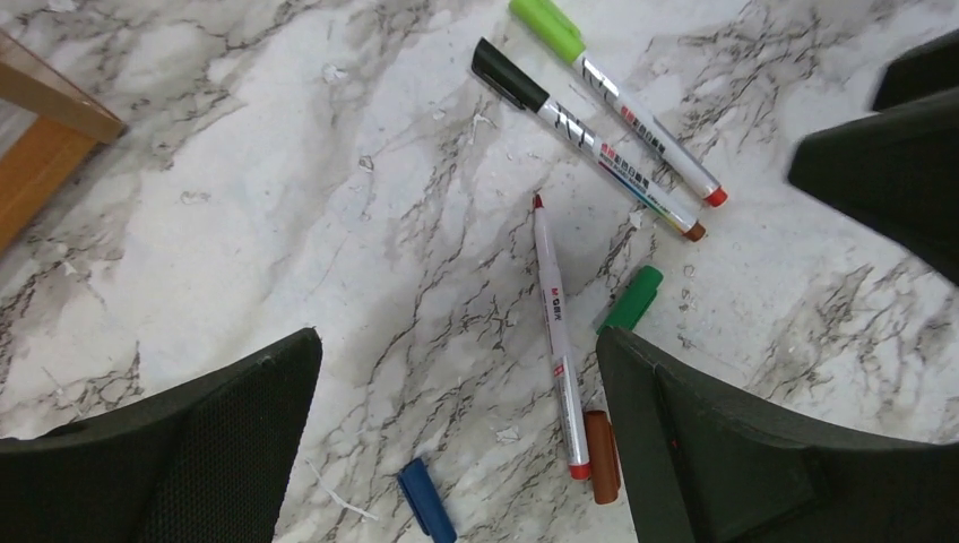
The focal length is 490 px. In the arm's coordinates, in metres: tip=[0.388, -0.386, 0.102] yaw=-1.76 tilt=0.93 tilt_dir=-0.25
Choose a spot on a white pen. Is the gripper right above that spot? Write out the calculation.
White pen: at (551, 282)
Spot straight below the gripper: (450, 326)
Error right in the picture: about 0.047 m
Error up in the picture: about 0.021 m
Picture right, in the arm's axes = (cos(yaw), sin(yaw)) = (cos(-1.76), sin(-1.76)) = (-0.188, -0.982)
Picture up, in the arm's axes = (-sin(yaw), cos(yaw)) = (0.982, -0.188)
Move = error right * picture right + error up * picture up = 0.047 * (-0.188, -0.982) + 0.021 * (0.982, -0.188) = (0.012, -0.050) m
Target = tip + move = (0.388, -0.386) + (0.012, -0.050) = (0.400, -0.436) m
Length of the move = sqrt(0.012^2 + (-0.050)^2) = 0.051 m
Lined up (within 0.02 m)? 0.051 >= 0.02, so no
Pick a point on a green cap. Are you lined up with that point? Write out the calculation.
Green cap: at (547, 31)
Spot straight below the gripper: (450, 326)
Error right in the picture: about 0.044 m
Error up in the picture: about 0.140 m
Picture right, in the arm's axes = (cos(yaw), sin(yaw)) = (cos(-1.76), sin(-1.76)) = (-0.188, -0.982)
Picture up, in the arm's axes = (-sin(yaw), cos(yaw)) = (0.982, -0.188)
Move = error right * picture right + error up * picture up = 0.044 * (-0.188, -0.982) + 0.140 * (0.982, -0.188) = (0.129, -0.070) m
Target = tip + move = (0.388, -0.386) + (0.129, -0.070) = (0.517, -0.456) m
Length of the move = sqrt(0.129^2 + (-0.070)^2) = 0.147 m
Lined up (within 0.02 m)? 0.147 >= 0.02, so no
